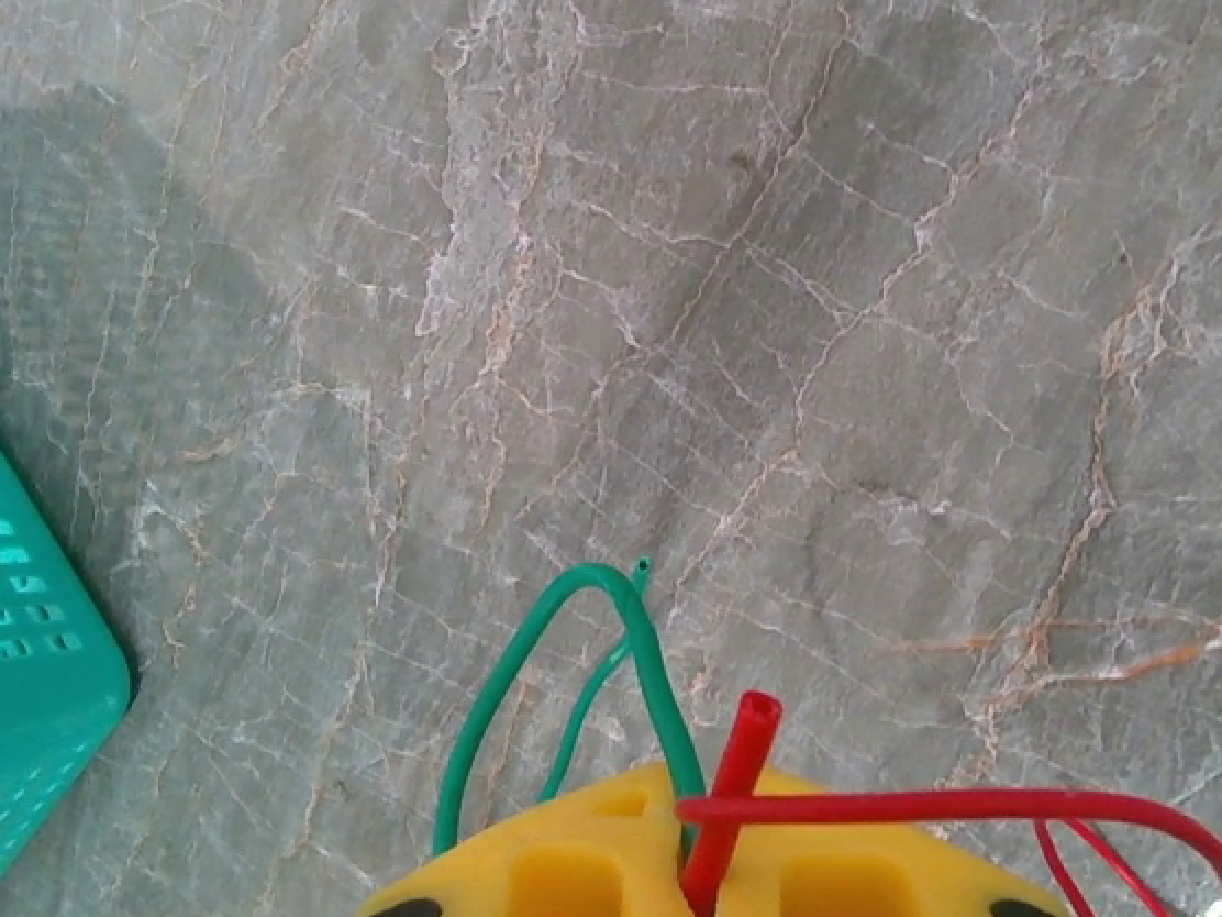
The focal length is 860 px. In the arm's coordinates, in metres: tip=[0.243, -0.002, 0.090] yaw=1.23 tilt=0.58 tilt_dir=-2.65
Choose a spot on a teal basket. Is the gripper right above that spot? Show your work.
Teal basket: at (67, 680)
Spot straight below the gripper: (893, 638)
Offset right in the image ~ -0.217 m
Offset up in the image ~ -0.030 m
Image right, in the arm's axes = (cos(yaw), sin(yaw)) = (cos(1.23), sin(1.23)) = (0.334, 0.942)
Image up, in the arm's axes = (-sin(yaw), cos(yaw)) = (-0.942, 0.334)
Move = offset right * image right + offset up * image up = -0.217 * (0.334, 0.942) + (-0.030) * (-0.942, 0.334) = (-0.044, -0.214) m
New position = tip + move = (0.243, -0.002) + (-0.044, -0.214) = (0.199, -0.216) m
Distance to move = sqrt((-0.044)**2 + (-0.214)**2) = 0.218 m
Lined up (within 0.02 m)? 0.218 >= 0.02, so no
